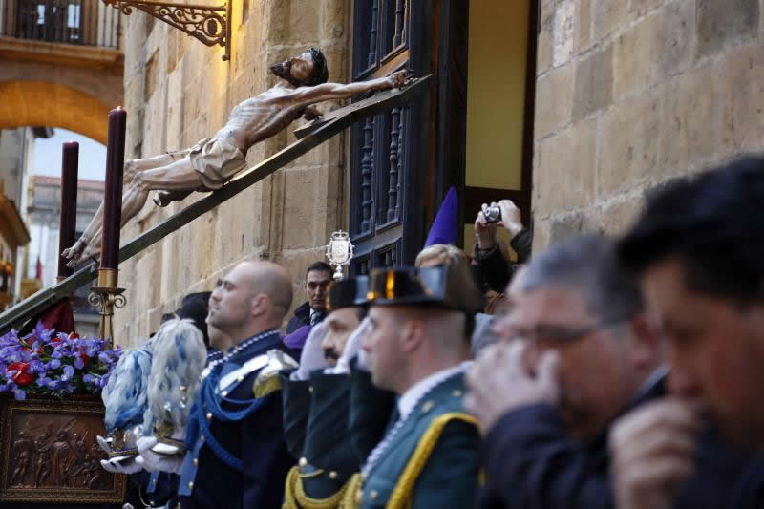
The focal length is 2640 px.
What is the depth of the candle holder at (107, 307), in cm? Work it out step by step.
Endpoints: (99, 268), (112, 342)
Actual span ≈ 32.6 cm
Span in the image = √((112 - 99)² + (342 - 268)²) = 75 px
Distance from the camera = focal length · actual span / span in the image = 2640 · 32.6 / 75 = 1147.5 cm
